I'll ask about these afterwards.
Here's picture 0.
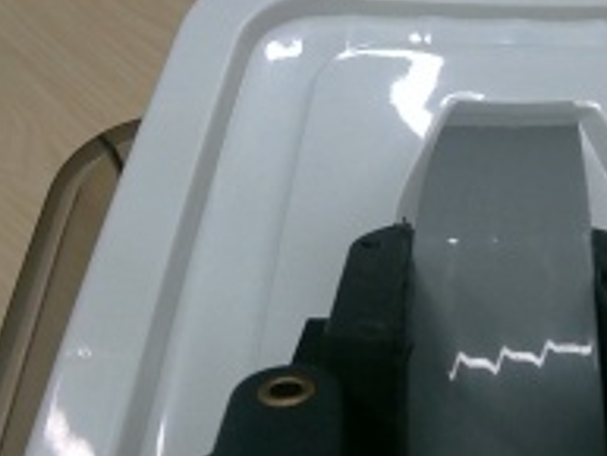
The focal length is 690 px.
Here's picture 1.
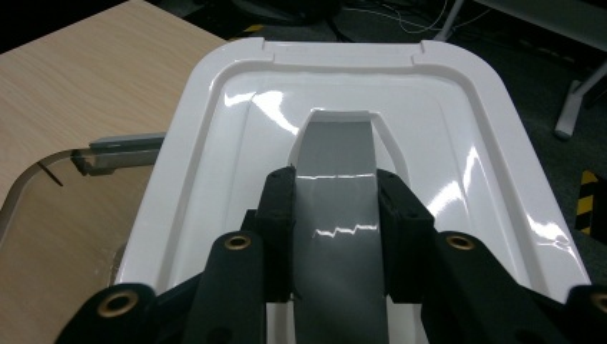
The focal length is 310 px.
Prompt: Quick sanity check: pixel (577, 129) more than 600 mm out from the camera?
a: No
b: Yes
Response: b: Yes

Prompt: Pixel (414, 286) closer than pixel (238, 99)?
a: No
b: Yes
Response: b: Yes

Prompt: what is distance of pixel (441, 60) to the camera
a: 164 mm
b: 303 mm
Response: a: 164 mm

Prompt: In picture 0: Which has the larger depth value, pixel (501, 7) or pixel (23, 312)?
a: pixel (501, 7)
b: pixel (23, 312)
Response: b: pixel (23, 312)

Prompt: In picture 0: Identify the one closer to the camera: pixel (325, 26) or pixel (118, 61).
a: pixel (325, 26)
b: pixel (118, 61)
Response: a: pixel (325, 26)

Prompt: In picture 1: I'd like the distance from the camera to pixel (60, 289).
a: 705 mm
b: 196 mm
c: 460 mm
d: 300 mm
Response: d: 300 mm

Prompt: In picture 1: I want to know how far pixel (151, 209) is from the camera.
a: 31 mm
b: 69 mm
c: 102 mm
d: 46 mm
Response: c: 102 mm

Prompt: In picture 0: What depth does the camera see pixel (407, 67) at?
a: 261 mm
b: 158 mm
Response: b: 158 mm

